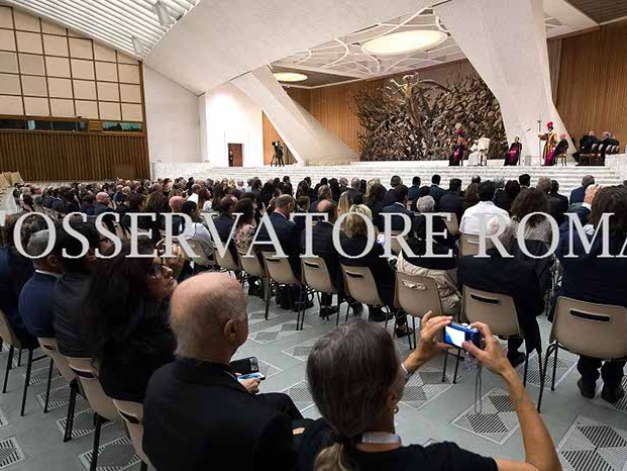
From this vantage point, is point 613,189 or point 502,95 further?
point 502,95

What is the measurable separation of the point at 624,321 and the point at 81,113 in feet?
76.2

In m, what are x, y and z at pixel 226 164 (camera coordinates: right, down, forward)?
(-4.99, -4.11, 23.35)

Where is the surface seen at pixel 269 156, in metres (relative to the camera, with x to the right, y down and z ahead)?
(-3.00, -5.38, 27.41)

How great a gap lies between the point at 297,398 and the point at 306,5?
39.7ft

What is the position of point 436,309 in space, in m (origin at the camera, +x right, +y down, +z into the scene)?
(0.93, 0.56, 3.03)

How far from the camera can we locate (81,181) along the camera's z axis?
20904 millimetres

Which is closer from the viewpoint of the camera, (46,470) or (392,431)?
(392,431)

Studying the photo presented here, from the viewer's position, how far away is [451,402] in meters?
2.72

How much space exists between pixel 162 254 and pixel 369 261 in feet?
5.63

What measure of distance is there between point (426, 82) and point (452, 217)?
16757mm

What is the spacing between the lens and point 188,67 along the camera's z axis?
1954 cm

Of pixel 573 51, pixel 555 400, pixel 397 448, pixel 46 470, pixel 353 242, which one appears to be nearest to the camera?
pixel 397 448

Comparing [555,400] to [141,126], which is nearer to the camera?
[555,400]

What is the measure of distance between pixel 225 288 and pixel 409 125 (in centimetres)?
1971

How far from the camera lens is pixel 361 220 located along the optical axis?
351cm

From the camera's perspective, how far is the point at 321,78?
2565 cm

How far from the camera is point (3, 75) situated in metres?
18.4

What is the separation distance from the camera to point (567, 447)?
225 cm

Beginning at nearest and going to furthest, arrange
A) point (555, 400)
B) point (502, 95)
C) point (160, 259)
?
1. point (160, 259)
2. point (555, 400)
3. point (502, 95)

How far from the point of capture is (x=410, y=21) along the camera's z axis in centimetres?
1442

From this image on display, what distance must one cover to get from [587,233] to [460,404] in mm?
1376

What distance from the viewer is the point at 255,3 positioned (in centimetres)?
1276
